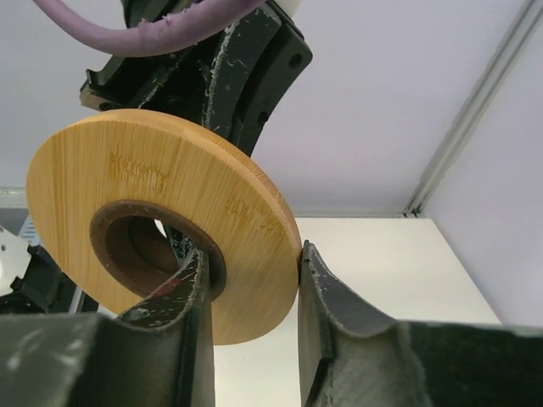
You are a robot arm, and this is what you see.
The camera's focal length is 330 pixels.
| more distant: the surface at <65, 65> or the surface at <370, 119> | the surface at <370, 119> |
| measured depth of the surface at <385, 16> | 0.539 m |
| the surface at <406, 339> camera distance | 0.041 m |
| the surface at <225, 33> distance from viewpoint | 0.135 m |
| camera depth of the surface at <160, 155> | 0.110 m |
